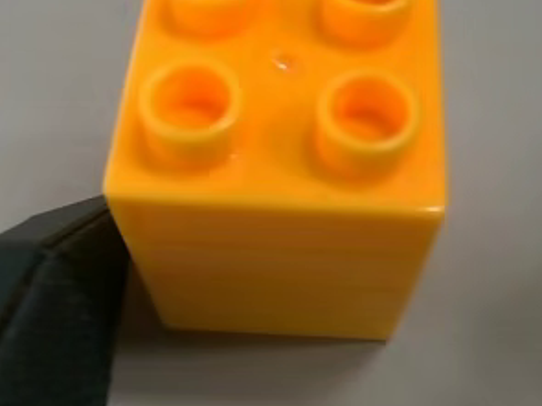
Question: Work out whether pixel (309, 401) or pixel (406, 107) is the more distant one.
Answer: Pixel (309, 401) lies farther out.

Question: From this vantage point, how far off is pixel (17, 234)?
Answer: Estimated at 8.0 cm.

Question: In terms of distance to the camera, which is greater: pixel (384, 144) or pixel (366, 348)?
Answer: Pixel (366, 348) is farther.

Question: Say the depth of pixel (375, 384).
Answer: Somewhere near 9.3 cm.

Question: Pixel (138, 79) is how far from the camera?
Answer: Depth: 7.8 cm.

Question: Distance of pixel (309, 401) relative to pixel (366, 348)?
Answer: About 1.0 cm, straight-line.

